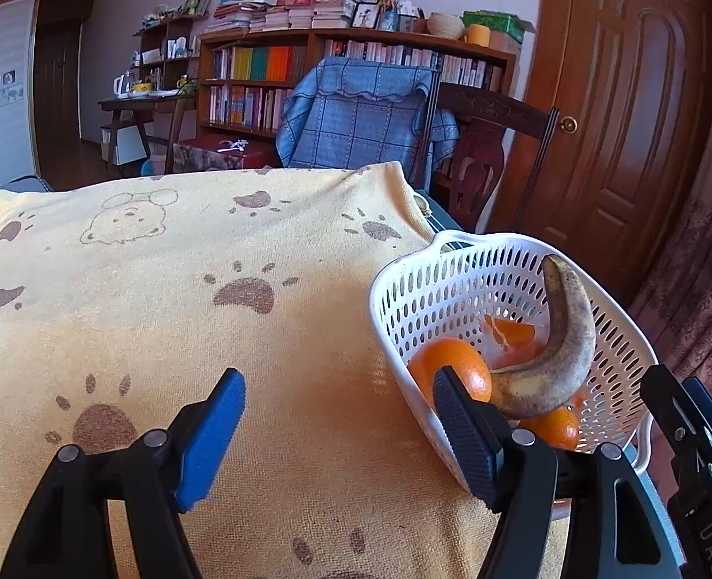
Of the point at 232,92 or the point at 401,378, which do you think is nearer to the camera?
the point at 401,378

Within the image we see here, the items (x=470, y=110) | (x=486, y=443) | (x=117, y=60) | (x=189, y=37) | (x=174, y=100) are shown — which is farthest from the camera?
(x=117, y=60)

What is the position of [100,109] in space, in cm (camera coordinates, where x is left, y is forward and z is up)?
(317.1, 270.6, 227.3)

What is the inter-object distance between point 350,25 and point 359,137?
21.57 inches

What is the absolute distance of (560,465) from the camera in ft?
0.22

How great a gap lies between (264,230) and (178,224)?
0.09 meters

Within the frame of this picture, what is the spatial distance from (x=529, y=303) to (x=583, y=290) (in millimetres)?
65

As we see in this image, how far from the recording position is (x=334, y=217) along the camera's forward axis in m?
0.34

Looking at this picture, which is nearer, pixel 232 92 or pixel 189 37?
pixel 232 92

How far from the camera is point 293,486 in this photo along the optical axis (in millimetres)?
144

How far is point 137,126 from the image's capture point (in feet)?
7.10

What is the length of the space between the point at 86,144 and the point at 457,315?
5081mm

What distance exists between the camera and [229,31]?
1206 millimetres

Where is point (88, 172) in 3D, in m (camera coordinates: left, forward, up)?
(2.618, 2.285, 1.161)

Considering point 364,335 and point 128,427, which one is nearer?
point 128,427

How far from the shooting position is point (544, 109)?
3.270 feet

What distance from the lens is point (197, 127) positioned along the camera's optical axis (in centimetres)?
162.5

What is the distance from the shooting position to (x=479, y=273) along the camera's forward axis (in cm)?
22.7

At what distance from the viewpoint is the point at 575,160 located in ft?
3.37

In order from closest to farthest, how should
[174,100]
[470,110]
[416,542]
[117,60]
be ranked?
[416,542] → [470,110] → [174,100] → [117,60]

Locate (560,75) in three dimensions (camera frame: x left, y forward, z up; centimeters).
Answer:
(-81.1, 89.0, 82.3)

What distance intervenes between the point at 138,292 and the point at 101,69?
4.59 meters

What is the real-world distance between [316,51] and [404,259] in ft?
4.50
